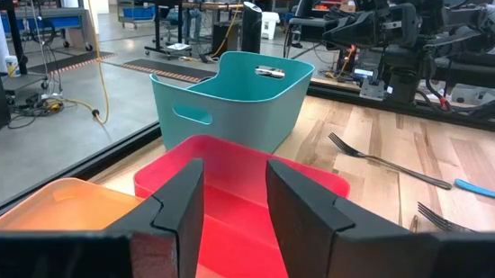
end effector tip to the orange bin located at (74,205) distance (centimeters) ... 21.2
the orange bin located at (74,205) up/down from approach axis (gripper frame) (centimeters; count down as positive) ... 10.8
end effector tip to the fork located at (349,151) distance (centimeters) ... 43.0
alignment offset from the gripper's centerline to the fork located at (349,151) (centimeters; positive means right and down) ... (21.9, 15.7)
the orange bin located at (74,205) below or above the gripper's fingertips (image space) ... below
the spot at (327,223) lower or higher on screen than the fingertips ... lower
